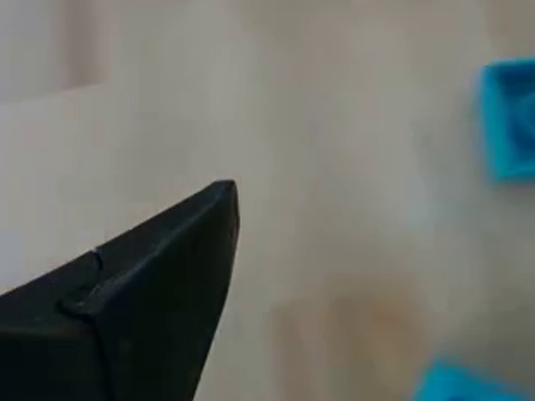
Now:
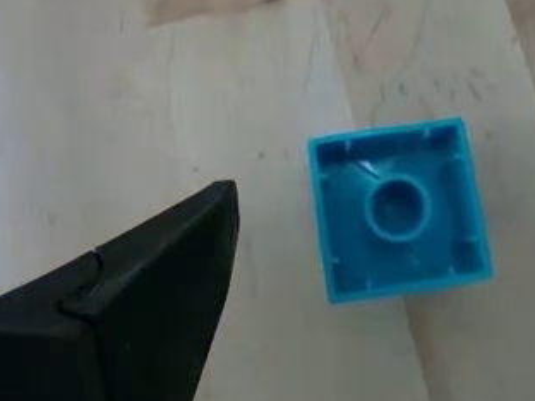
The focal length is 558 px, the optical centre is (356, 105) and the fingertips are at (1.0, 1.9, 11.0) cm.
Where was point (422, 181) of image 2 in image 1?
out of view
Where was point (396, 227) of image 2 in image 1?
out of view
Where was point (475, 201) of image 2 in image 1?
out of view
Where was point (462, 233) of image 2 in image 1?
out of view
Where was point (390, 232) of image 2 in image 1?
out of view
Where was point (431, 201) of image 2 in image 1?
out of view
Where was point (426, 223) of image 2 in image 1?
out of view
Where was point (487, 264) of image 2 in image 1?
out of view
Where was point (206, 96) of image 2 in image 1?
[396, 43]
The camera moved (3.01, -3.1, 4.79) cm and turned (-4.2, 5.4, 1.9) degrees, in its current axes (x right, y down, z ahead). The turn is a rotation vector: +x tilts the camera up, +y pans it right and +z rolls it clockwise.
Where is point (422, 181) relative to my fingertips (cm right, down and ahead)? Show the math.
Same point in image 1: out of view, so can't triangulate
Depth by eye ≈ 11.2 cm
Right of the camera = (x − centre x) × depth / focal length = (422 − 356) × 11.2 / 558 = 1.3 cm
Down from the camera = (y − centre y) × depth / focal length = (181 − 105) × 11.2 / 558 = 1.5 cm
From the fingertips = (right, down, depth) − fingertips = (1.3, 1.5, 11.2) − (1.0, 1.9, 11.0) = (0.3, -0.4, 0.2) cm
Between the fingers? yes
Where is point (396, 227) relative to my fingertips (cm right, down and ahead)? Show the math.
Same point in image 1: out of view, so can't triangulate
Depth by eye ≈ 10.9 cm
Right of the camera = (x − centre x) × depth / focal length = (396 − 356) × 10.9 / 558 = 0.8 cm
Down from the camera = (y − centre y) × depth / focal length = (227 − 105) × 10.9 / 558 = 2.4 cm
From the fingertips = (right, down, depth) − fingertips = (0.8, 2.4, 10.9) − (1.0, 1.9, 11.0) = (-0.2, 0.5, -0.1) cm
Between the fingers? yes
